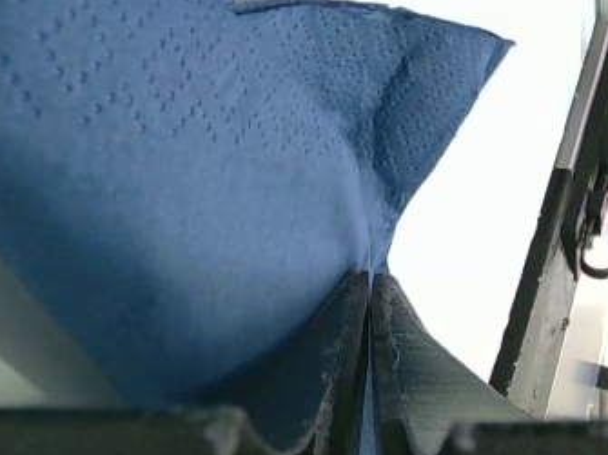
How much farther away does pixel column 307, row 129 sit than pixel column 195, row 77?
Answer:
2.3 cm
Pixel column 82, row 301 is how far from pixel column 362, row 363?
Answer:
5.0 cm
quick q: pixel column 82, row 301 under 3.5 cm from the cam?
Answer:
No
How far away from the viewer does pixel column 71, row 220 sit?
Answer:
7.3 cm
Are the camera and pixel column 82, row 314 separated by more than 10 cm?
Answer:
No
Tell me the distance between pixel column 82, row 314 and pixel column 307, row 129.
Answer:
4.2 cm
